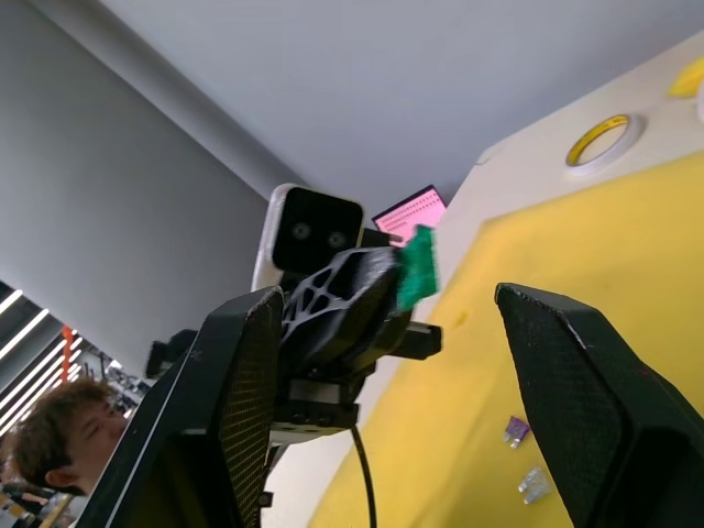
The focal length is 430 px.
Advising a photographer using on-camera flash on two matching objects: which risks being overexposed, the purple fuse seen at 514,435 or the green fuse seen at 419,283?
Answer: The green fuse.
If this scene were split into depth-ordered layers for compositing, would the layer for the purple fuse seen at 514,435 sit below the layer for the green fuse seen at 419,283?
Answer: Yes.
